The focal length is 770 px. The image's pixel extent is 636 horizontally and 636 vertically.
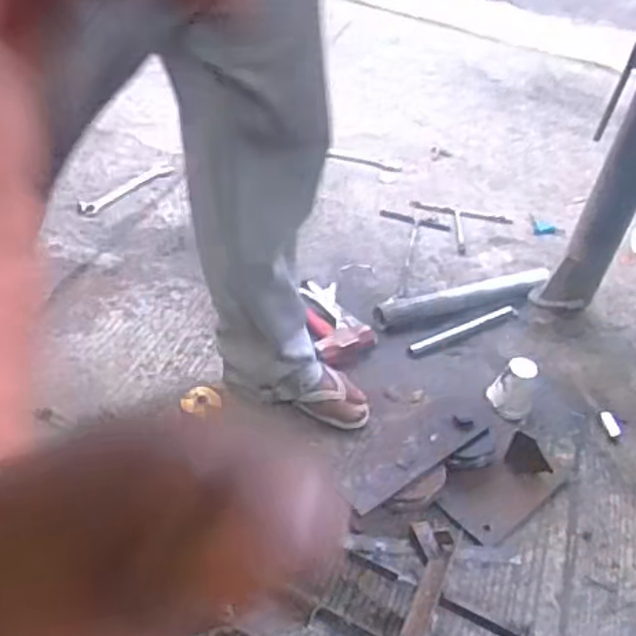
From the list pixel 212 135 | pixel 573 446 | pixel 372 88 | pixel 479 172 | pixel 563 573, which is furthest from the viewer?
pixel 372 88

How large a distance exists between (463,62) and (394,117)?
0.65 meters

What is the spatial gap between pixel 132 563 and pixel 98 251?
2.493 feet

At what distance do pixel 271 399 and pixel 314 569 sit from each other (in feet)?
1.05

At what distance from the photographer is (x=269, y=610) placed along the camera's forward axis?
98.2cm

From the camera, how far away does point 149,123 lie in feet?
6.91

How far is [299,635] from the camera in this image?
0.97 meters

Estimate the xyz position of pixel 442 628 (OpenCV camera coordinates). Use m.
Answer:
(0.172, 0.431, 1.038)

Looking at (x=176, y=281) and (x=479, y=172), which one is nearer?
(x=176, y=281)

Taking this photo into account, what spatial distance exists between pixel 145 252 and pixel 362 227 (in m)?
0.50

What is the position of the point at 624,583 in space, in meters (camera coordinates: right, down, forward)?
(0.460, 0.399, 1.134)

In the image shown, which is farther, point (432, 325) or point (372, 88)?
point (372, 88)

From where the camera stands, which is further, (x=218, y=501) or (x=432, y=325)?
(x=432, y=325)

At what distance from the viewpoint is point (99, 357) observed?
132.5 centimetres

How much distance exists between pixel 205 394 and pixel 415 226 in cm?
74.5

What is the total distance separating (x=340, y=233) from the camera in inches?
68.87

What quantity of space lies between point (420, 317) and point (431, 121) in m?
0.90

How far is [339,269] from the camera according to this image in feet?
5.42

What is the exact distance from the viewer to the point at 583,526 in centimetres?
119.9

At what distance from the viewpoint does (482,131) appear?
2203 millimetres

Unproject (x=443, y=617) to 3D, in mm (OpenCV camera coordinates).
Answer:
(175, 419, 1047)

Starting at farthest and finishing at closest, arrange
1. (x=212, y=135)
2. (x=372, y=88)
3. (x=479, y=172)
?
(x=372, y=88), (x=479, y=172), (x=212, y=135)

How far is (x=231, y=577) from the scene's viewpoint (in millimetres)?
1016
